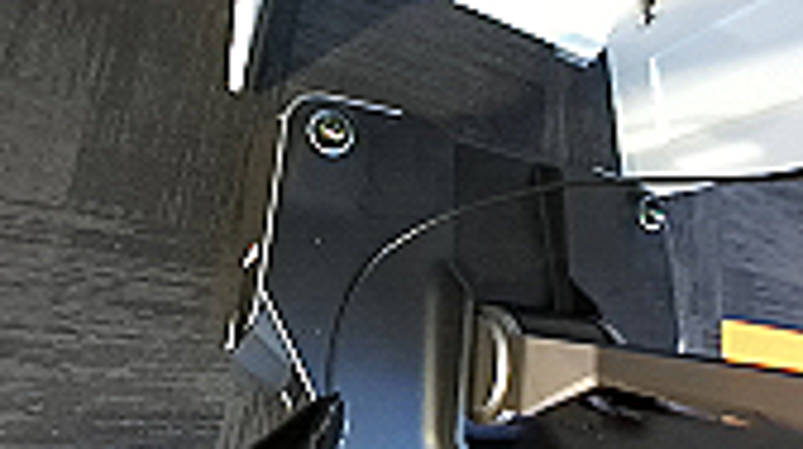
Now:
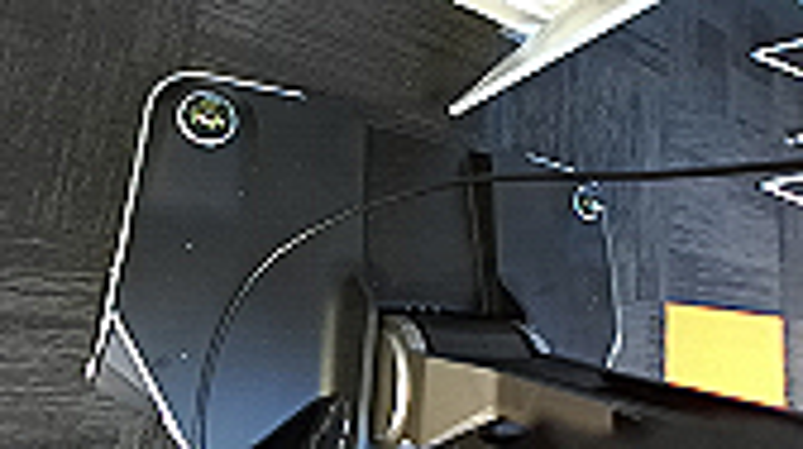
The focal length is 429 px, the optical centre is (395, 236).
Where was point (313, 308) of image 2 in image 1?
[415, 297]
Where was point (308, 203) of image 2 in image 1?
[410, 206]
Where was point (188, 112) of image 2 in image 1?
[317, 126]
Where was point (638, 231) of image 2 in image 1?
[691, 246]
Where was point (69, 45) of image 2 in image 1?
[191, 70]
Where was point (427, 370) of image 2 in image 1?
[528, 346]
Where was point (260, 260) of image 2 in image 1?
[373, 254]
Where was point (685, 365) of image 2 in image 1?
hidden
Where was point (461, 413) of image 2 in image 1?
[563, 383]
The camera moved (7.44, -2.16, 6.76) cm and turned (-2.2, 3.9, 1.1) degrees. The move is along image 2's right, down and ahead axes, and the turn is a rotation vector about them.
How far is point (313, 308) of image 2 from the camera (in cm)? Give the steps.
In image 1: (415, 297)
Lens distortion: small
Corrected for the turn = (415, 297) rotated by (2.2, -3.9, -1.1) degrees = (387, 280)
Parallax in x = 387 − 313 = 74 px
Pixels from centre = 387 − 395 = -8 px
Depth = (focal length × move right − pixels from centre × move ahead) ÷ parallax = (429 × 7.44 − (-8) × 6.76) ÷ 74 = (3191.76 − (-54.08)) ÷ 74 = 3245.84 ÷ 74 = 43.9 cm
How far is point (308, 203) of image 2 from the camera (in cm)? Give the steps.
In image 1: (410, 206)
Lens distortion: small
Corrected for the turn = (410, 206) rotated by (2.2, -3.9, -1.1) degrees = (380, 189)
Parallax in x = 380 − 308 = 72 px
Pixels from centre = 380 − 395 = -15 px
Depth = (focal length × move right − pixels from centre × move ahead) ÷ parallax = (429 × 7.44 − (-15) × 6.76) ÷ 72 = (3191.76 − (-101.4)) ÷ 72 = 3293.16 ÷ 72 = 45.7 cm
